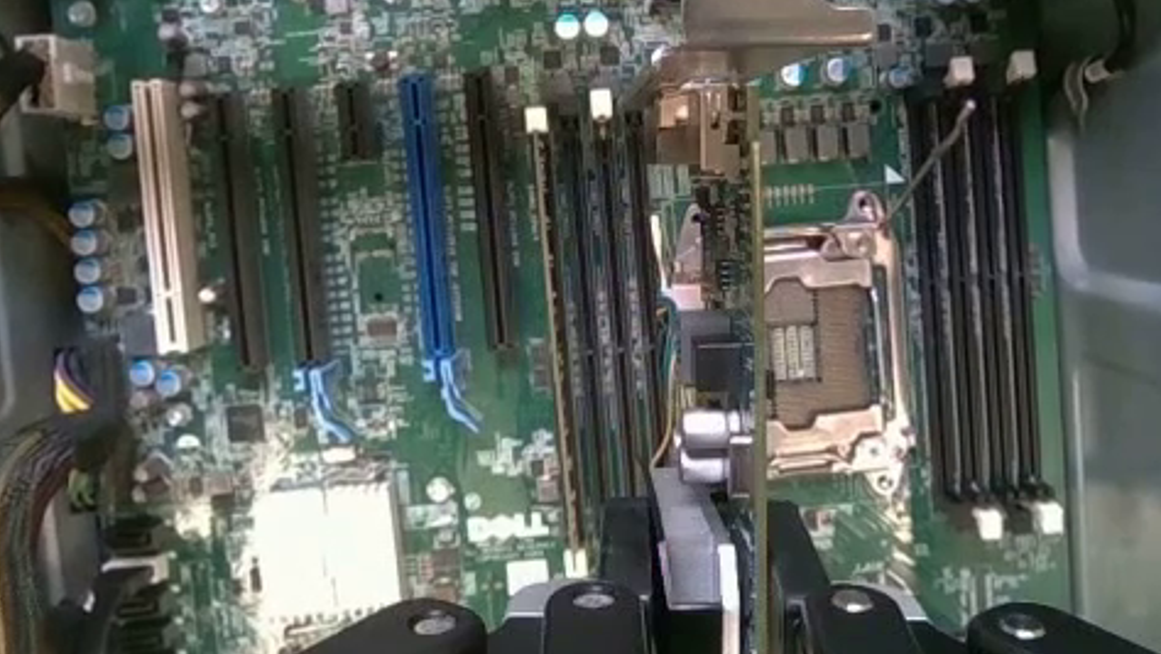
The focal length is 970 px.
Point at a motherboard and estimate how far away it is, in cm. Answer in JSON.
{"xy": [383, 282], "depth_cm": 31.5}
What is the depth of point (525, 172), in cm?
31.5
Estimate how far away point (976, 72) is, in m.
0.312
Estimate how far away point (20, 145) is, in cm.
28.9
